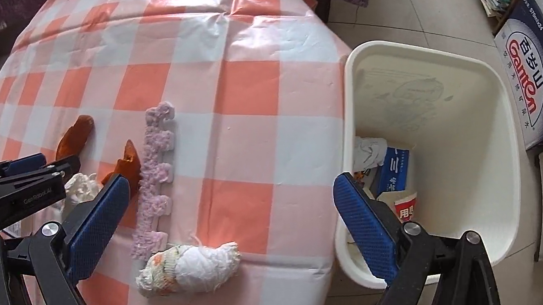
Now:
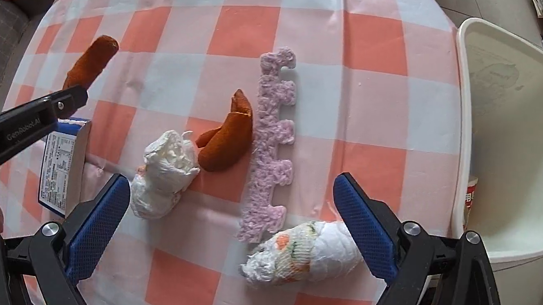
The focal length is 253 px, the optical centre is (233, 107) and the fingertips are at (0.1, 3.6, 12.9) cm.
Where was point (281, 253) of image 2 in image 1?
[156, 268]
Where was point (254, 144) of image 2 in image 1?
[139, 183]
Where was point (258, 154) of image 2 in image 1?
[142, 190]
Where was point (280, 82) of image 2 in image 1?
[159, 132]
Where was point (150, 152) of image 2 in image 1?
[66, 189]
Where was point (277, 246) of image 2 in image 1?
[154, 262]
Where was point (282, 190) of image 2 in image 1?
[164, 219]
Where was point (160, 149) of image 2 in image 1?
[71, 187]
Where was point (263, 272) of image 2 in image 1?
[145, 282]
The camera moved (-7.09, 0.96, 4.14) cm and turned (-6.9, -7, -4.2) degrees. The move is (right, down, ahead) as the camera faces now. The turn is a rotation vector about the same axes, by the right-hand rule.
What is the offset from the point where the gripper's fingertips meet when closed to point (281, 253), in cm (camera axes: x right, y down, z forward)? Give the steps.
Same point in image 1: (156, 268)
Lens distortion: too large to triangulate
Depth: about 12.4 cm
Right of the camera: about 2.7 cm
Down from the camera: about 8.3 cm
From the fingertips = (right, down, depth) - fingertips = (2.7, 8.3, 12.4) - (0.1, 3.6, 12.9) = (2.6, 4.7, -0.5) cm
Between the fingers? no
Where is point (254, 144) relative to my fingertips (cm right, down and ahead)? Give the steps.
Same point in image 1: (139, 183)
Lens distortion: too large to triangulate
Depth: about 16.8 cm
Right of the camera = (x - centre x) * depth / focal length = (254 - 233) * 16.8 / 253 = 1.4 cm
Down from the camera = (y - centre y) * depth / focal length = (144 - 107) * 16.8 / 253 = 2.5 cm
From the fingertips = (right, down, depth) - fingertips = (1.4, 2.5, 16.8) - (0.1, 3.6, 12.9) = (1.3, -1.1, 3.9) cm
Between the fingers? no
